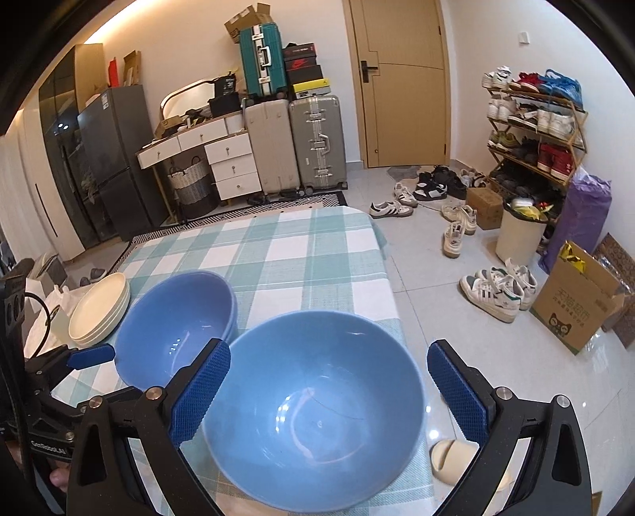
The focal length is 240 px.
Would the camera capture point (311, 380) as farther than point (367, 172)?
No

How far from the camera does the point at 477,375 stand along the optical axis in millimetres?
70

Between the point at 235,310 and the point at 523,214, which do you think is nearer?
the point at 235,310

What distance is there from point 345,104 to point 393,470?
2.59 m

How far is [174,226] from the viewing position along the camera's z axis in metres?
1.97

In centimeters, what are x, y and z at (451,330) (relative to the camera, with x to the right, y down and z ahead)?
(49.6, 22.7, 87.9)

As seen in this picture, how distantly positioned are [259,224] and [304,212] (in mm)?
124

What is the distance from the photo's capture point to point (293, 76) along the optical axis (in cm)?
143.1

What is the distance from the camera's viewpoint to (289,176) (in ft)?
6.23

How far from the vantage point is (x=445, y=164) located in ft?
8.10

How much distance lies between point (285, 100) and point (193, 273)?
1772 millimetres

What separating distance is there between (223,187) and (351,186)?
3.722 feet

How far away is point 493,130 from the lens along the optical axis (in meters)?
1.51

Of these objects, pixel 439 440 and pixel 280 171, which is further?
pixel 280 171

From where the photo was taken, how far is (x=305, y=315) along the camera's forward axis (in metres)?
0.24

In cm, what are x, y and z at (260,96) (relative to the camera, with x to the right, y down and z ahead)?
(-53.1, -137.7, 145.1)

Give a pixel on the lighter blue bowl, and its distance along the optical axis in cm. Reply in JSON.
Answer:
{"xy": [313, 401], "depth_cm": 24.5}

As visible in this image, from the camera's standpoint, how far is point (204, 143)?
5.266 feet
